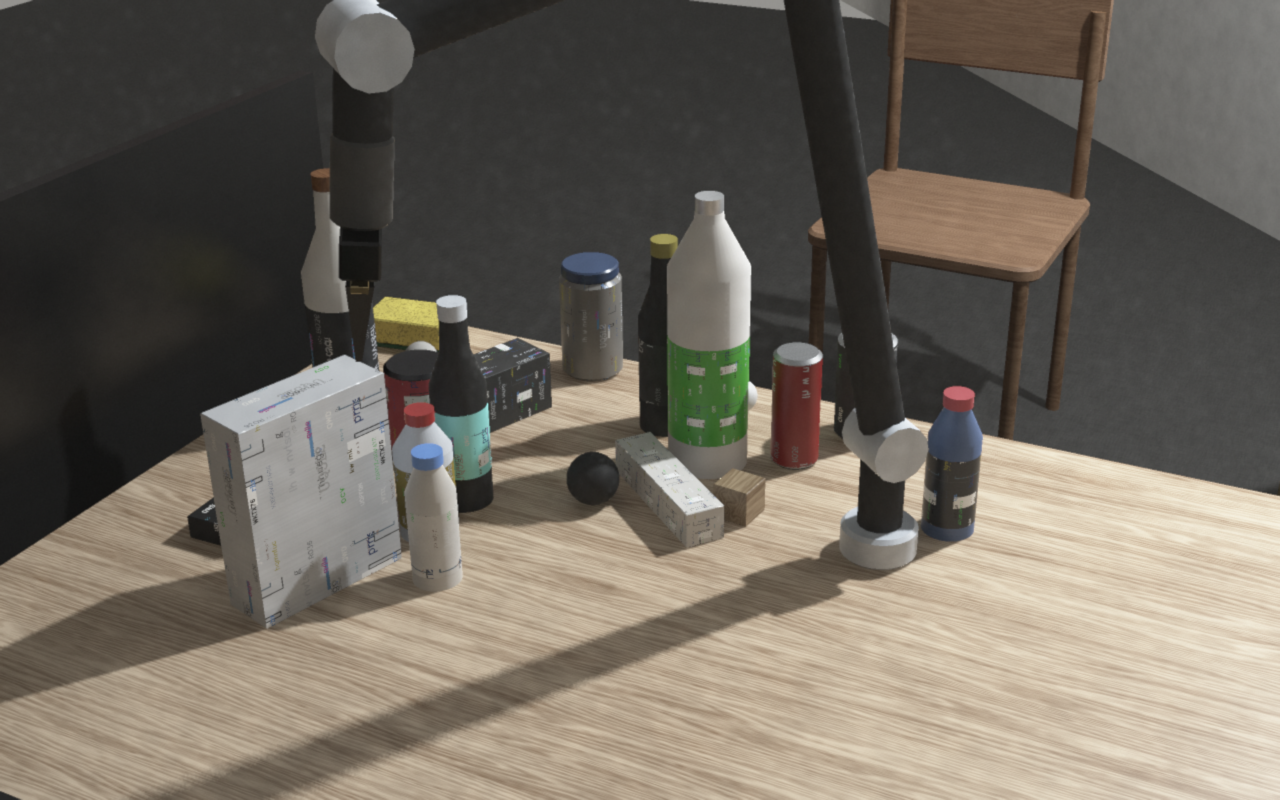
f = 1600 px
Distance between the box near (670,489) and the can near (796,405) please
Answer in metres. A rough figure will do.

0.2

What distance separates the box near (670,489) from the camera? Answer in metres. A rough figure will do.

1.7

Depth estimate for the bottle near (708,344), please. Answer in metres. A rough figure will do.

1.7

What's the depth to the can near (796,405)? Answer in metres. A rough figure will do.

1.7

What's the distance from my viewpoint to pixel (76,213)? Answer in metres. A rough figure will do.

1.7

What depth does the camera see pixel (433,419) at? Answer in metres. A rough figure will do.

1.6

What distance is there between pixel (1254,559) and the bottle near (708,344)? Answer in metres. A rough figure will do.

0.6

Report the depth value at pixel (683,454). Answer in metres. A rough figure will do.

1.7

